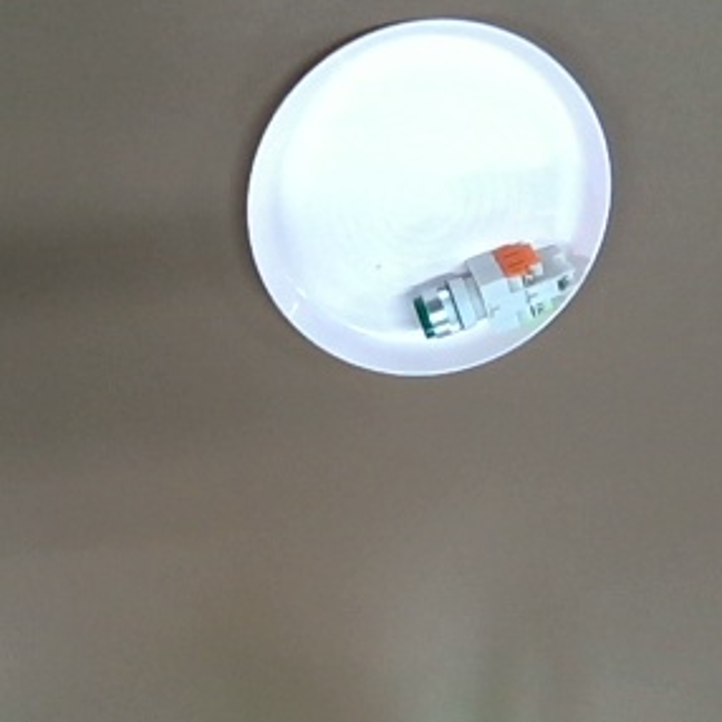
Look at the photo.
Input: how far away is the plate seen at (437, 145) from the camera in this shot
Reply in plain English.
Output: About 49.2cm from the camera.
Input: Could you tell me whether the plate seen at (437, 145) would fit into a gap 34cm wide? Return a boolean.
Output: True
